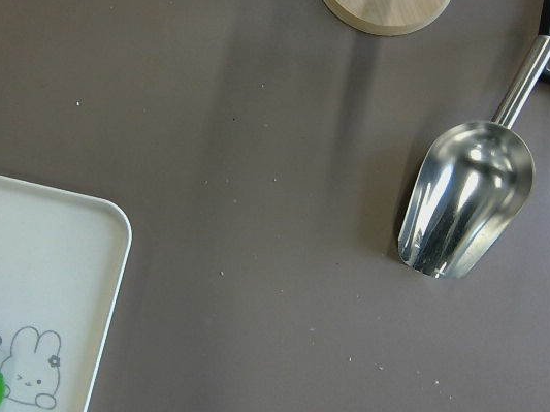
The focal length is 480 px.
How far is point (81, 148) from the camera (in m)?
0.448
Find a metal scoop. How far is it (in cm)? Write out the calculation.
Location: (475, 182)
Opposite edges: (451, 129), (530, 190)
Size in pixels = √((530 − 451)² + (190 − 129)²) = 100 px
Actual size ≈ 8.6 cm
Depth = focal length × actual size / size in pixels = 480 × 8.6 / 100 = 41.3 cm
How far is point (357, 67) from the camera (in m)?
0.474
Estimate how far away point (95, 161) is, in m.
0.446
